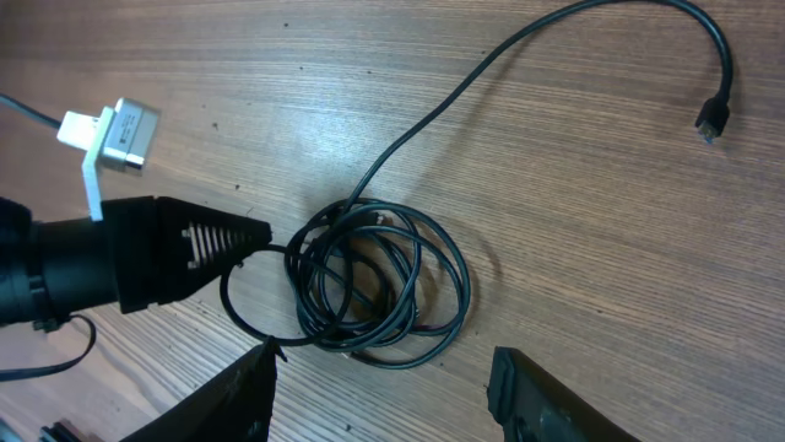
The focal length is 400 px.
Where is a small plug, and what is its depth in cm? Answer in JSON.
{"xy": [715, 112], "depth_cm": 24.7}
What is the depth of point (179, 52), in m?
0.470
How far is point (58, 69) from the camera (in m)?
0.575
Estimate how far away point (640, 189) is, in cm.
27.0
